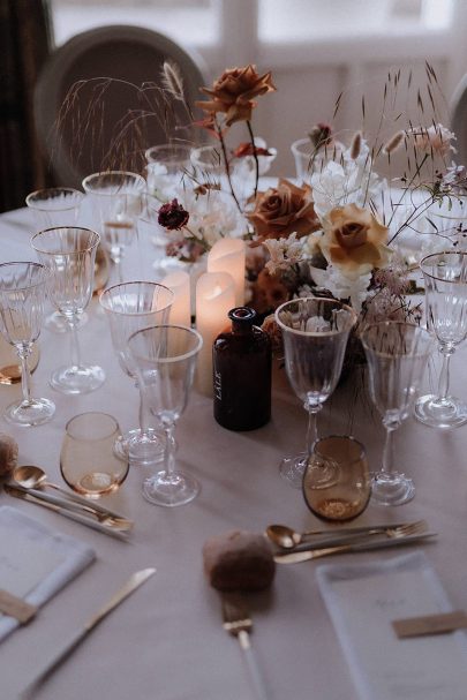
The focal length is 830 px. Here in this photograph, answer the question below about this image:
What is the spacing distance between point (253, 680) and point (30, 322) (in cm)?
61

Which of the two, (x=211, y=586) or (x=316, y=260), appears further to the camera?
(x=316, y=260)

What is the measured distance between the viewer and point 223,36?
9.59ft

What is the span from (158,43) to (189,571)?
1614 millimetres

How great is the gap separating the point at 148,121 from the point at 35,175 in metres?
0.88

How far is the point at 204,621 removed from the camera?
0.86 meters

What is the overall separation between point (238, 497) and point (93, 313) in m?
0.60

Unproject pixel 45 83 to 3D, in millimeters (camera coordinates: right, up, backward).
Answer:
(-476, 675, -2104)

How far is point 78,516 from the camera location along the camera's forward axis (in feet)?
3.31

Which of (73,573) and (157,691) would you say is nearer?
(157,691)

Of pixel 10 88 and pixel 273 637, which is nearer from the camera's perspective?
pixel 273 637

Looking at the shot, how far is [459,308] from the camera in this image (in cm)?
112

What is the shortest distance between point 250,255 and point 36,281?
1.23 feet

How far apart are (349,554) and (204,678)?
239 mm

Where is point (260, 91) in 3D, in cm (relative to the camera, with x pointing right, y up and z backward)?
(4, 38, -123)

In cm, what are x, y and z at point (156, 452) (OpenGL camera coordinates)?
(-11, -14, -113)

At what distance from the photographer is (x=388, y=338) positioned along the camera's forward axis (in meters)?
1.01

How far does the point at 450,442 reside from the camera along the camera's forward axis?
3.78 feet

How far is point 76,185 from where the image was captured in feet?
6.93

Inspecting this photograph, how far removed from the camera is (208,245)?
4.60 ft

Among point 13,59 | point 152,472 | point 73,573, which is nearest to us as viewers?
point 73,573

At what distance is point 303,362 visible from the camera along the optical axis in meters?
1.00

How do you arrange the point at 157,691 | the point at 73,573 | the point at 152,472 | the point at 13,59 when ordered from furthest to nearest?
the point at 13,59, the point at 152,472, the point at 73,573, the point at 157,691
